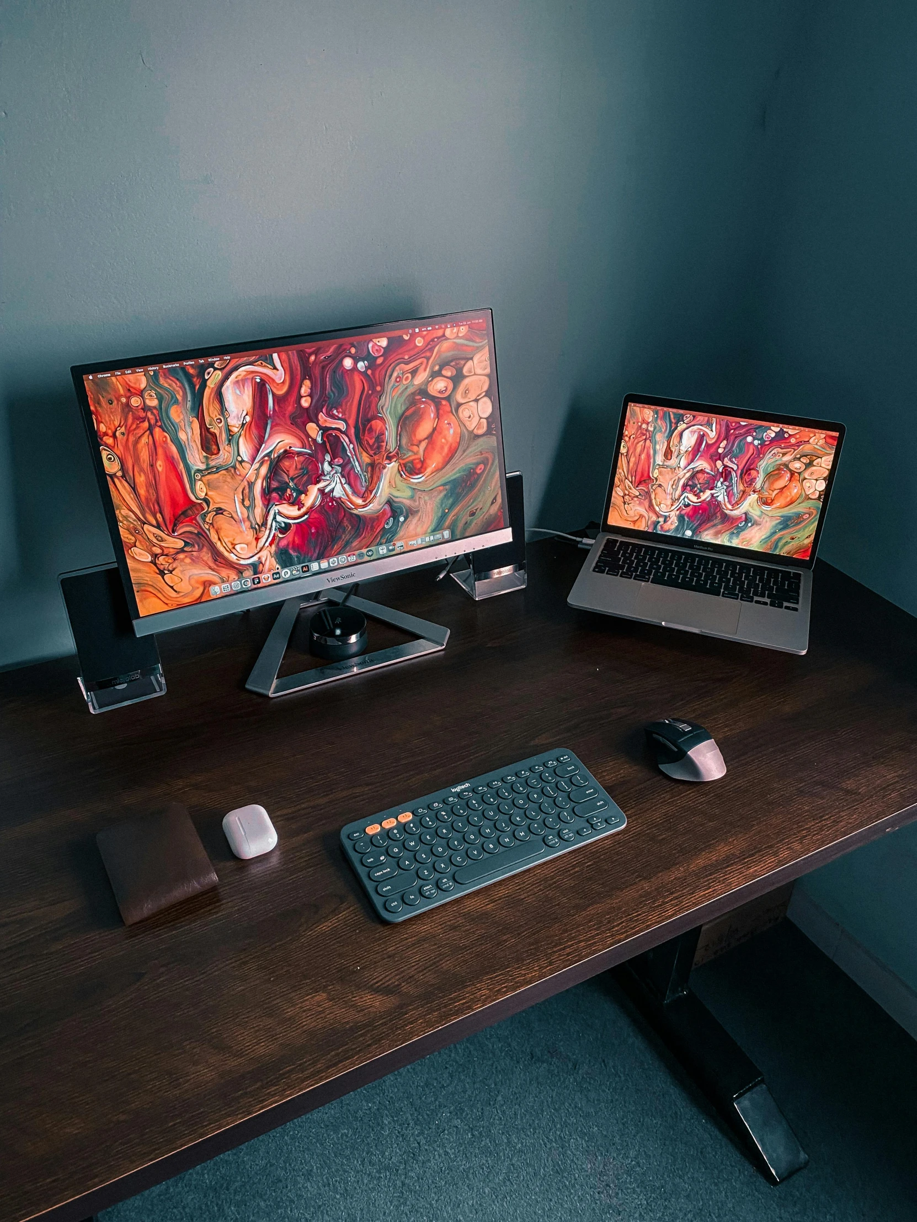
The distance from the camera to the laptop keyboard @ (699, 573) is 5.0 feet.
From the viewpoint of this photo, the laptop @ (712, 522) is 5.1 feet away.
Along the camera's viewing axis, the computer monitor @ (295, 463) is 4.3 feet out.
